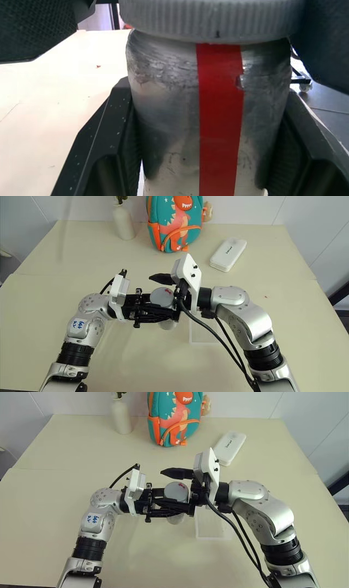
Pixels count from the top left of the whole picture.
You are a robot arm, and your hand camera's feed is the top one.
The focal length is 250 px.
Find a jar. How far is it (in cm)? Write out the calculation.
Pixel: (211, 134)
Endpoints: (131, 93), (288, 93)
Size in the image = 288 - 131 = 157 px
Actual size ≈ 4.1 cm
Depth = focal length * actual size / size in the image = 250 * 4.1 / 157 = 6.5 cm
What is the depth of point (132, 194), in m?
0.069
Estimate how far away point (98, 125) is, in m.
0.065
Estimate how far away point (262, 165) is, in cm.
6.8
